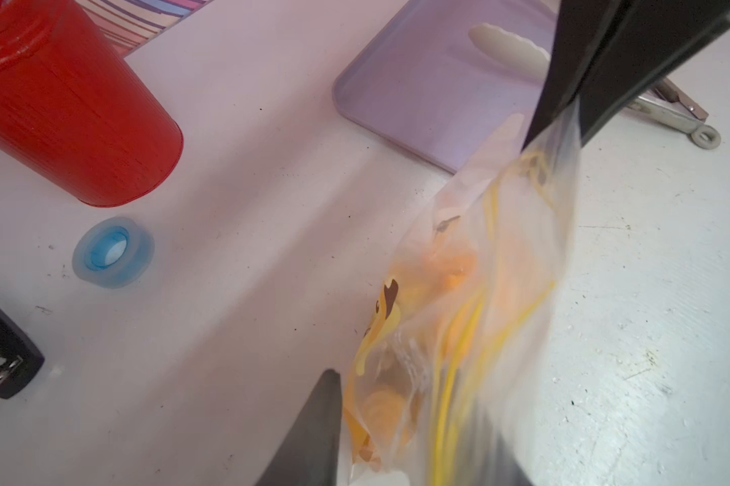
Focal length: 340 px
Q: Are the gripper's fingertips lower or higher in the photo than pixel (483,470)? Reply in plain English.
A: The gripper's fingertips are higher in the photo.
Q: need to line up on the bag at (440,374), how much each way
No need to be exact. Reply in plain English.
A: The offset is 12 millimetres to the right and 16 millimetres up.
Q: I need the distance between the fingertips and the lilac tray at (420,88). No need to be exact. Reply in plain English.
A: Distance is 314 millimetres.
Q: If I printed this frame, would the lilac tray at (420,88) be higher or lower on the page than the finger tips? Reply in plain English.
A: In the frame, the lilac tray at (420,88) appears higher than the finger tips.
